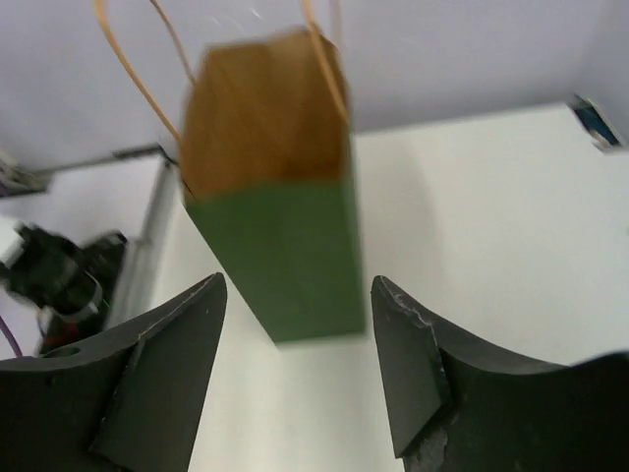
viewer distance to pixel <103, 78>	60.5 cm
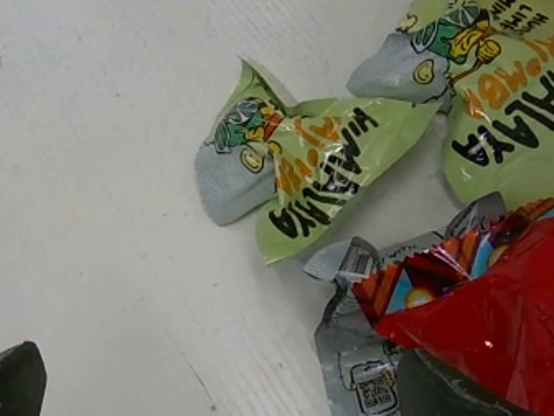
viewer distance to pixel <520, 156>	23.7 cm
